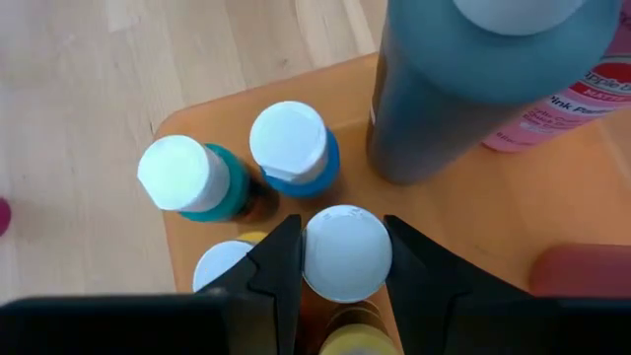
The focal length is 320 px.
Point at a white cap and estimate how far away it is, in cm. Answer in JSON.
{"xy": [182, 171], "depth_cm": 11.2}
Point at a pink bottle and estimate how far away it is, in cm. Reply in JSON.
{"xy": [598, 95], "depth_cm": 11.5}
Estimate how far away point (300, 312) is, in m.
0.195
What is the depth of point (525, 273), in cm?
18.5
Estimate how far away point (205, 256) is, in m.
0.106
